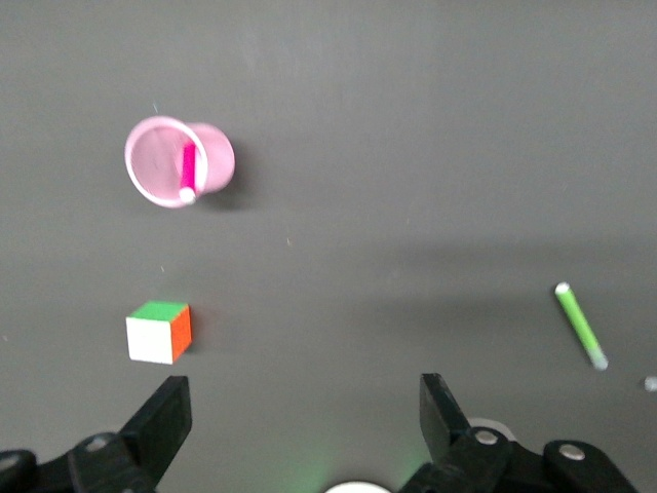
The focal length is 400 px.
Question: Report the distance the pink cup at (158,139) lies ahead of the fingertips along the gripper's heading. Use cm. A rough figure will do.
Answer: 31 cm.

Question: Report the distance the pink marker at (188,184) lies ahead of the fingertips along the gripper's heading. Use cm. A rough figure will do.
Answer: 27 cm.

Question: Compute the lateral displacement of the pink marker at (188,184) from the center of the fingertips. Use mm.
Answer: 142 mm to the left.

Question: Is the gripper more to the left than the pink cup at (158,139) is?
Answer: Nope.

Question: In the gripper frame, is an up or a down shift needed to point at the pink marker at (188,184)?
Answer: Up.

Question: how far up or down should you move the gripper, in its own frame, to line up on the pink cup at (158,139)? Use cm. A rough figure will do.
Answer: 16 cm up.

